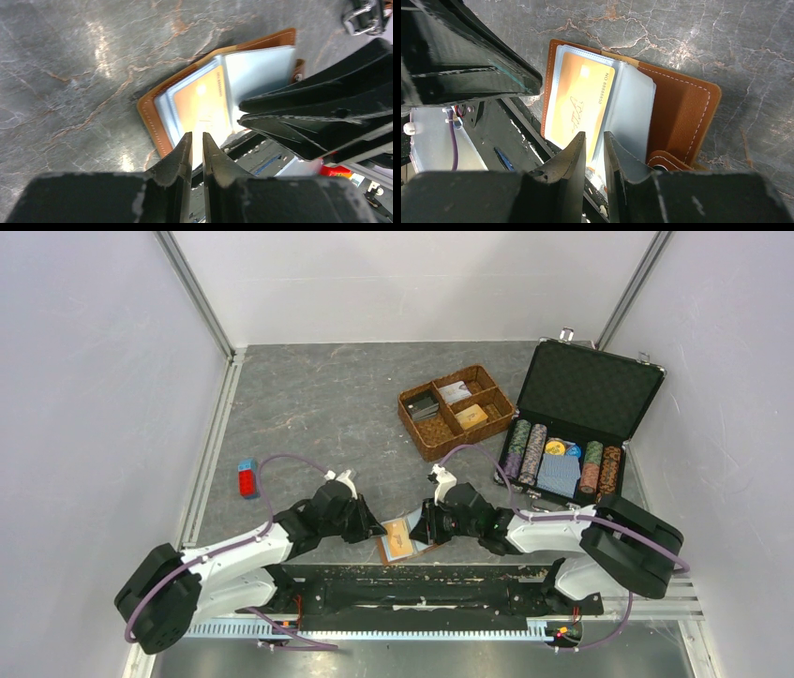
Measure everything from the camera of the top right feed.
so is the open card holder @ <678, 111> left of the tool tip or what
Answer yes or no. no
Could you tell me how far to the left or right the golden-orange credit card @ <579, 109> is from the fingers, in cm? 1.3cm left
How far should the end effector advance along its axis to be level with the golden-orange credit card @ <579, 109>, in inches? around 1.1in
